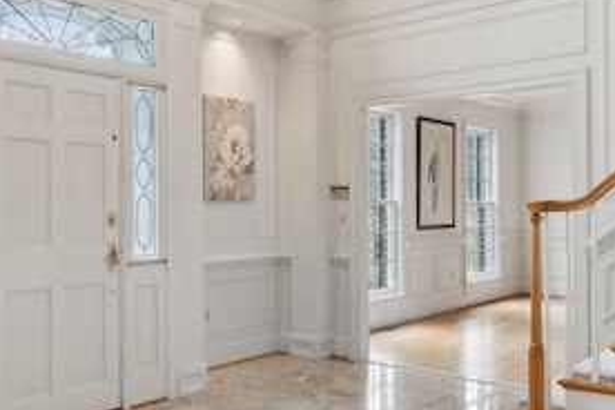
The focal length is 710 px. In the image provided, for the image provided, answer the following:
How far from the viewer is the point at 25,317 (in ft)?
13.5

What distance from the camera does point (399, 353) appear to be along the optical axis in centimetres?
704

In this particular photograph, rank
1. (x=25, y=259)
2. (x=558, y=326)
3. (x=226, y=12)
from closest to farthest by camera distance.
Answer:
(x=25, y=259) < (x=226, y=12) < (x=558, y=326)

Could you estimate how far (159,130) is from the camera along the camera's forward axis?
16.5 feet

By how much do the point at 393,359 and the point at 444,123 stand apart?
4098 mm

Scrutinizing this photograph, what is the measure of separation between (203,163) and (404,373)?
2423mm

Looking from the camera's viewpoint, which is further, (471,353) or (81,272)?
(471,353)

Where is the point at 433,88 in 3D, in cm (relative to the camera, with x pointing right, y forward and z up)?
(97, 618, 95)

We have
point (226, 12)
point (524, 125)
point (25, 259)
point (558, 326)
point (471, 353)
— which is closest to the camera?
point (25, 259)

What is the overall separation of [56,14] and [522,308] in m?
7.71

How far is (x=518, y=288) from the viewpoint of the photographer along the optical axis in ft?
38.1

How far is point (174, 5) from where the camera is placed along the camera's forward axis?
16.9ft

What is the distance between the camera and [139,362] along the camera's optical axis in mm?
4886

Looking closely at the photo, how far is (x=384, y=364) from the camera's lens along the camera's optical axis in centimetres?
655

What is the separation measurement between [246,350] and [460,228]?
4617 millimetres

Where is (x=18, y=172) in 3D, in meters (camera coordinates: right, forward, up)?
(-1.74, 4.07, 0.20)

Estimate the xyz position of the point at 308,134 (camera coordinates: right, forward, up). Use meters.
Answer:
(-0.03, 6.61, 0.63)

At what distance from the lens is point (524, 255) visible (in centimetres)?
1177

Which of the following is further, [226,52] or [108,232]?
[226,52]

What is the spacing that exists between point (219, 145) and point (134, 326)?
6.23 feet

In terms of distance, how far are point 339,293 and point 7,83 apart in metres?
3.74

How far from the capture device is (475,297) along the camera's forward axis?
1047 cm
